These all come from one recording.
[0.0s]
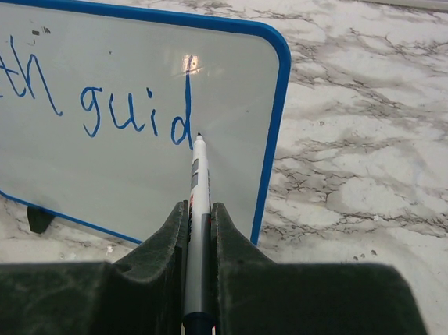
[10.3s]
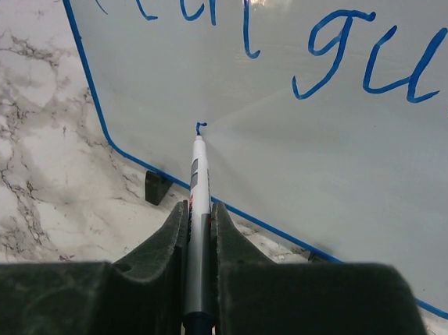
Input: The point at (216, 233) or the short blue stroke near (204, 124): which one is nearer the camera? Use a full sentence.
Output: Of the point at (216, 233) and the short blue stroke near (204, 124), the one in front from the camera's view is the point at (216, 233).
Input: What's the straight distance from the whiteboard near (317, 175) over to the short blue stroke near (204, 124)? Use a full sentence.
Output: The Euclidean distance from the whiteboard near (317, 175) to the short blue stroke near (204, 124) measures 0.075 metres.
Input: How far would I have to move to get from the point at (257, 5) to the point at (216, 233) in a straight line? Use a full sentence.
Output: A string stretched from the point at (257, 5) to the point at (216, 233) would measure 0.095 metres.
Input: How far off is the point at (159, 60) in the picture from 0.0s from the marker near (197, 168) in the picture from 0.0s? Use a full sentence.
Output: A straight line from the marker near (197, 168) in the picture from 0.0s to the point at (159, 60) in the picture from 0.0s would be 0.072 metres long.
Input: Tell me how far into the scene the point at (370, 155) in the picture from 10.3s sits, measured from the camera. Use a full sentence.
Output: As far as I can tell, the point at (370, 155) in the picture from 10.3s is 0.145 metres from the camera.
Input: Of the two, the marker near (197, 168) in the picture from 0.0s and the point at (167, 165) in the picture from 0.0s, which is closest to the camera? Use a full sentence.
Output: Comparing the marker near (197, 168) in the picture from 0.0s with the point at (167, 165) in the picture from 0.0s, the nearer to the camera is the marker near (197, 168) in the picture from 0.0s.
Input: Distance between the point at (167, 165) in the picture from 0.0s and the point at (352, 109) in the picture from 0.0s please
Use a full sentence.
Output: distance from the point at (167, 165) in the picture from 0.0s to the point at (352, 109) in the picture from 0.0s is roughly 0.275 metres
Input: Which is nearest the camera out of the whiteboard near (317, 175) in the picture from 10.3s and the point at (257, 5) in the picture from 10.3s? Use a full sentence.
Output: The nearer to the camera, of the whiteboard near (317, 175) in the picture from 10.3s and the point at (257, 5) in the picture from 10.3s, is the point at (257, 5) in the picture from 10.3s.
